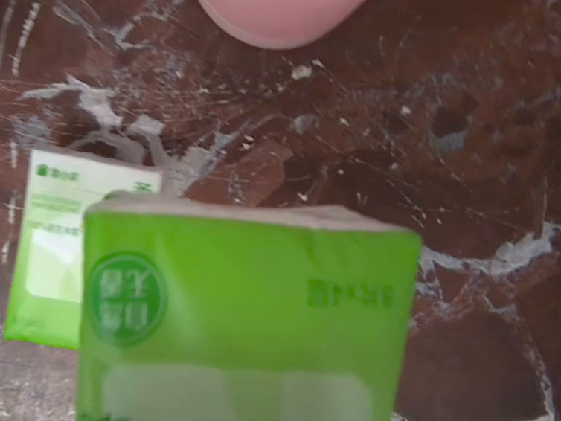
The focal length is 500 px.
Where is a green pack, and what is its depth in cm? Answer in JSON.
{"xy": [242, 381], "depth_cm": 7.2}
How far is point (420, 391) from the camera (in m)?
0.240
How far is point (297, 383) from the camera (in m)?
0.072
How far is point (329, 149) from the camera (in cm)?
23.6
